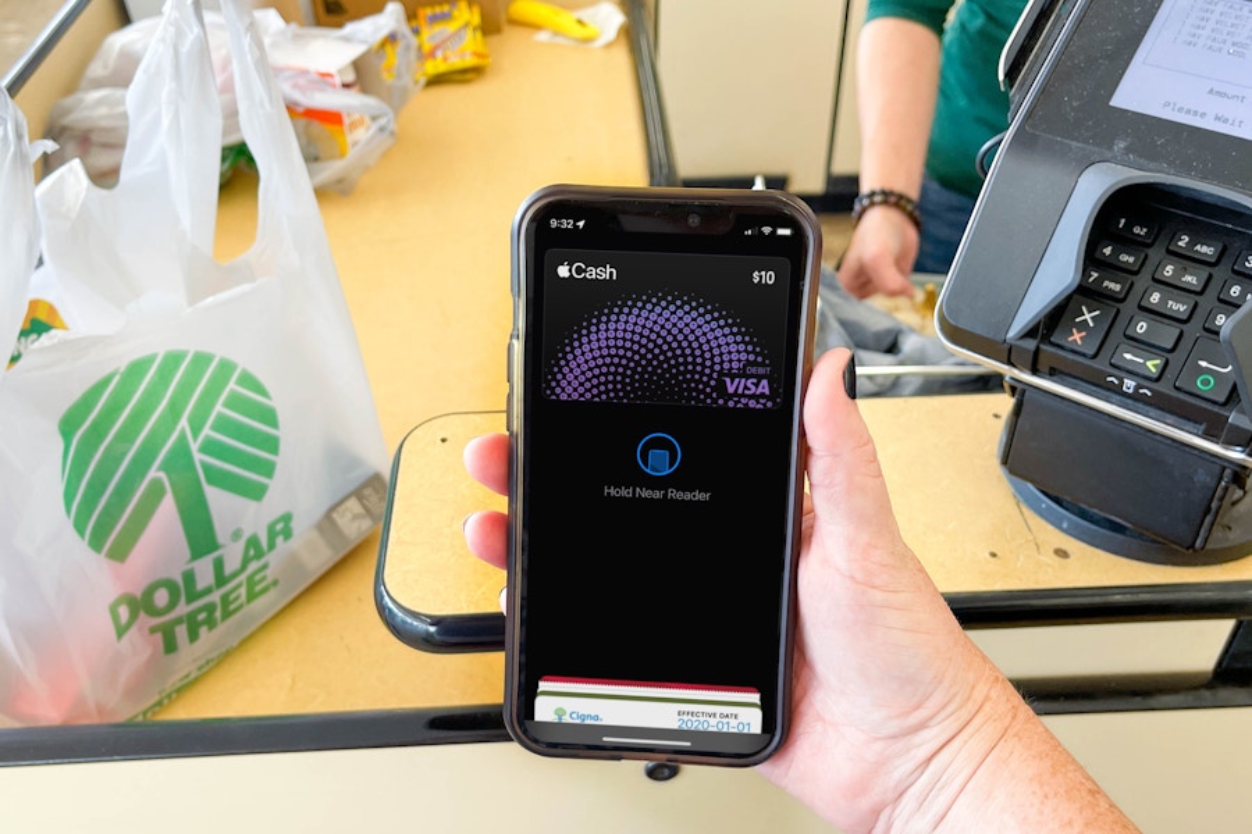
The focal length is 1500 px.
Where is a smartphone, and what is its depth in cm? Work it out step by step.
Location: (655, 470)
Edge pixels: (643, 758), (668, 191)
Size in pixels = sqrt((668 - 643)**2 + (758 - 191)**2) = 568 px
Actual size ~ 14.9 cm
Distance = focal length * actual size / size in pixels = 1500 * 14.9 / 568 = 39.3 cm
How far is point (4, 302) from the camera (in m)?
0.40
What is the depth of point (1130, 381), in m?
0.38
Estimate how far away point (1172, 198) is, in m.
0.38
